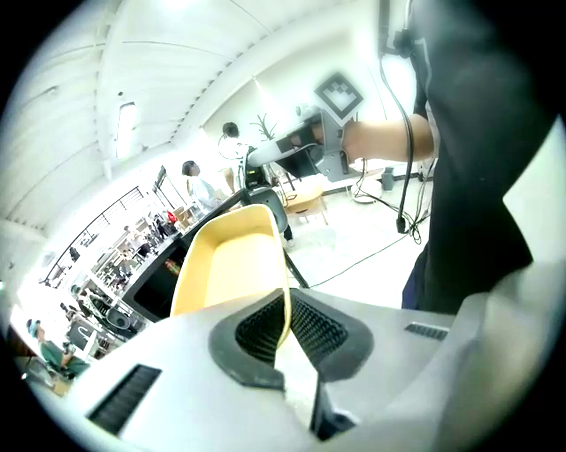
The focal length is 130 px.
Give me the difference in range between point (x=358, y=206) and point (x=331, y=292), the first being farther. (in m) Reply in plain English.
Just about 0.72 m.
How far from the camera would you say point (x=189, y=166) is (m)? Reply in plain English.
It's roughly 1.48 m from the lens.
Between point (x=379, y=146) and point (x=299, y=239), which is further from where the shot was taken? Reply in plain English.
Point (x=299, y=239), it's more distant.
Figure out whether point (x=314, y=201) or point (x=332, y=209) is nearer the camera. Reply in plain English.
That's point (x=314, y=201).
